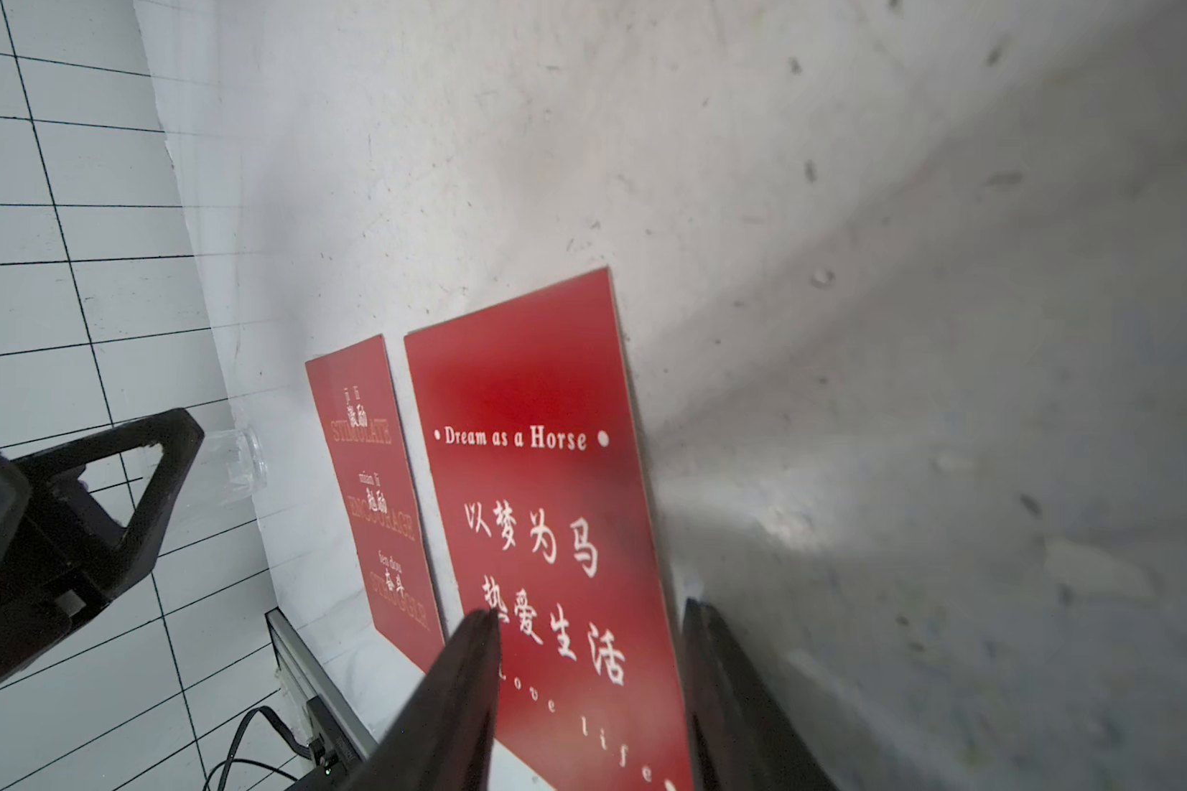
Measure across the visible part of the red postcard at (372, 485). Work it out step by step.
Physical size: about 13.7 cm
Endpoints: (343, 349), (409, 658)
Apparent size = sqrt((409 - 343)^2 + (658 - 349)^2) = 316 px
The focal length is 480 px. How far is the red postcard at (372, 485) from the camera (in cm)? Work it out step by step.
Depth = focal length * physical size / apparent size = 480 * 13.7 / 316 = 20.8 cm
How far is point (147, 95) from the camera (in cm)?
55.8
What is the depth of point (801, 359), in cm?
7.3
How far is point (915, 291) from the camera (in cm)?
6.1
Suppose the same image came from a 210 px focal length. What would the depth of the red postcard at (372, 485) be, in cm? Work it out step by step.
Depth = focal length * physical size / apparent size = 210 * 13.7 / 316 = 9.1 cm
